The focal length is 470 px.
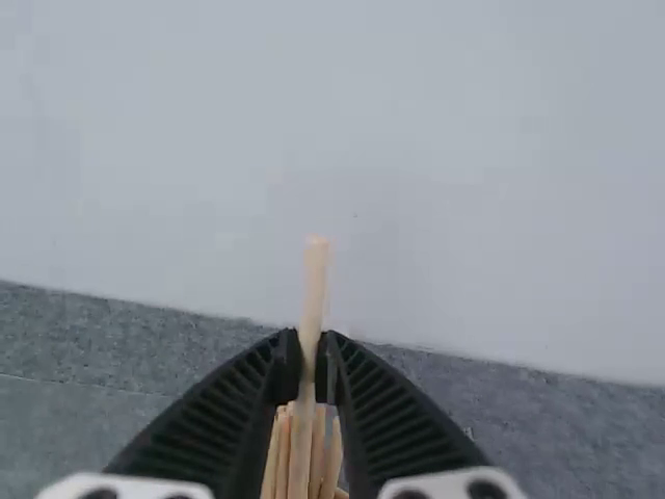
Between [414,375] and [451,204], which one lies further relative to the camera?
[414,375]

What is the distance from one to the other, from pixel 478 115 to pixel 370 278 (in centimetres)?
15.6

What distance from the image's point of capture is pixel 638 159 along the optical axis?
338 millimetres

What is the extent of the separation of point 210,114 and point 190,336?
187mm

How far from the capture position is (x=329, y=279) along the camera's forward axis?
15.71 inches

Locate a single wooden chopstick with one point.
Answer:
(313, 281)

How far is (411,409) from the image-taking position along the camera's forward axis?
0.303 feet

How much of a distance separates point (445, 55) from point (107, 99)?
216mm

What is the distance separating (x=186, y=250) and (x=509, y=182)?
0.838 feet

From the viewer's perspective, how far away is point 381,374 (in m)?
0.10

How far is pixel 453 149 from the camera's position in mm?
329

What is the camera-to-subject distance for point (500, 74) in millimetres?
300

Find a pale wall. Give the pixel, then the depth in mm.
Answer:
(333, 124), 315 mm

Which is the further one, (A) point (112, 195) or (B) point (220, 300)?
(B) point (220, 300)

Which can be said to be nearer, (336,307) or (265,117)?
(265,117)

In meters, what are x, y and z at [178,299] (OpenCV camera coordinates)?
(-0.144, 0.044, 0.411)

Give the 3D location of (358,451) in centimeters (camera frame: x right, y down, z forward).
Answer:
(0.3, 3.6, 8.4)

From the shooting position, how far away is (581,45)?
292 millimetres

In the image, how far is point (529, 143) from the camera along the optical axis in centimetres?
32.9
